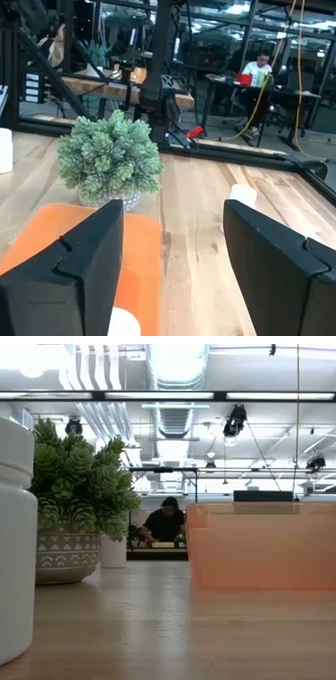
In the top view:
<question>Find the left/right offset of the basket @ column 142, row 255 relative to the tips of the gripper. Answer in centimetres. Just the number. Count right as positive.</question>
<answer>-2.0</answer>
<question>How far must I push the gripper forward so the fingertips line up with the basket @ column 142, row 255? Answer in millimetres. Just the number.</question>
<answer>211</answer>
